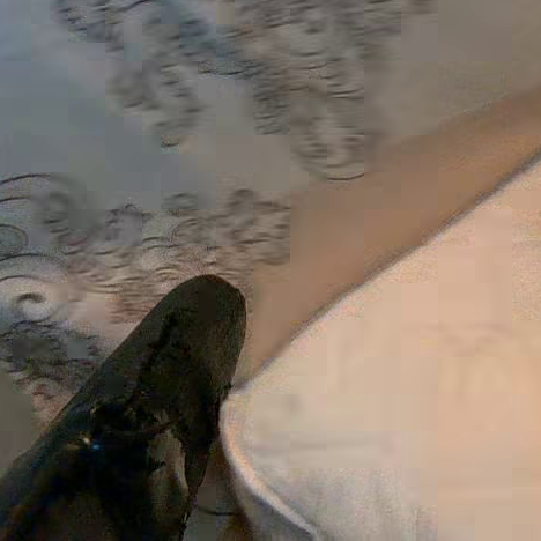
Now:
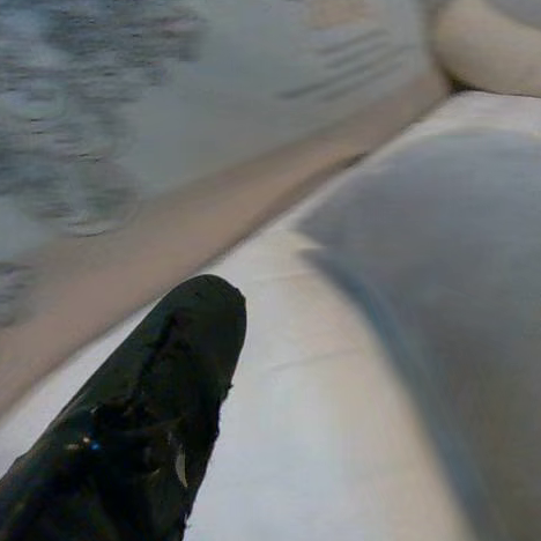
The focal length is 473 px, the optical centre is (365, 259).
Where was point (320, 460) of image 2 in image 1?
out of view
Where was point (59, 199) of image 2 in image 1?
[323, 139]
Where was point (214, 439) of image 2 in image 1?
on the gripper
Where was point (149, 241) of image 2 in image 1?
[392, 189]
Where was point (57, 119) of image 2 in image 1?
[327, 52]
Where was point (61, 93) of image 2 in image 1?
[333, 23]
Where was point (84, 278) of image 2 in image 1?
[336, 223]
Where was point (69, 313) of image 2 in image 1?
[320, 258]
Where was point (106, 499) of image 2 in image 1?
on the gripper
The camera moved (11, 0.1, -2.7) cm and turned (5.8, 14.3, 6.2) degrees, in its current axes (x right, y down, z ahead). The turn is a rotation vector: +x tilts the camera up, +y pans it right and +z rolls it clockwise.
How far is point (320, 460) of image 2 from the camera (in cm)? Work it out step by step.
Same point in image 1: out of view, so can't triangulate
Depth ≈ 29.3 cm
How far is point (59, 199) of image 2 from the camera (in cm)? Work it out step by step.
Same point in image 1: (323, 139)
Lens distortion: small
Corrected for the turn = (323, 139) rotated by (-5.8, -14.3, -6.2) degrees = (190, 196)
Parallax in x = 190 - 59 = 131 px
Pixels from centre = 190 - 365 = -175 px
Depth = (focal length * move right - pixels from centre * move ahead) / parallax = (473 * 11 - (-175) * (-2.7)) / 131 = (5203 - 472.5) / 131 = 4730.5 / 131 = 36.1 cm
